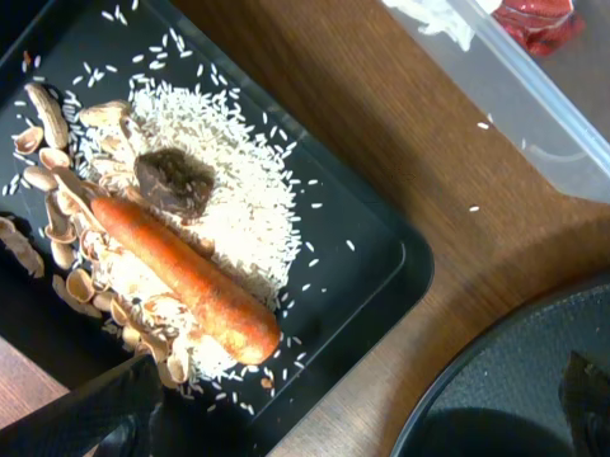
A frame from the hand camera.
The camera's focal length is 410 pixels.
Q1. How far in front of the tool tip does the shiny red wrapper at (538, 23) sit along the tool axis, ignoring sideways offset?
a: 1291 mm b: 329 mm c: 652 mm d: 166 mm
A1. d

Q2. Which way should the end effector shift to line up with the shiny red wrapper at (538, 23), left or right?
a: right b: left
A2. a

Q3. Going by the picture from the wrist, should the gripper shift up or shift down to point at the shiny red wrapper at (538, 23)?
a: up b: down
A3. a

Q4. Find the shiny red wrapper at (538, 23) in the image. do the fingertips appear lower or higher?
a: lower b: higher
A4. a

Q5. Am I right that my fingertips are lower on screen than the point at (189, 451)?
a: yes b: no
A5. b

